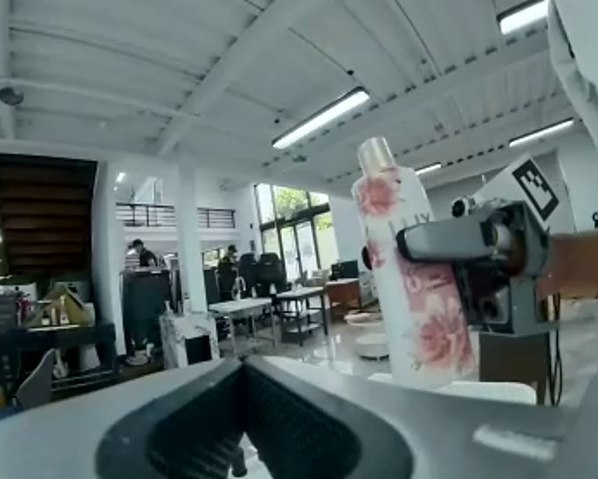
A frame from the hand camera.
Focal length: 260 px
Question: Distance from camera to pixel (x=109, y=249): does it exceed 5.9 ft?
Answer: yes

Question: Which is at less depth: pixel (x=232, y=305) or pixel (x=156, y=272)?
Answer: pixel (x=156, y=272)

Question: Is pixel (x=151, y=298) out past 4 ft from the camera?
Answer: yes

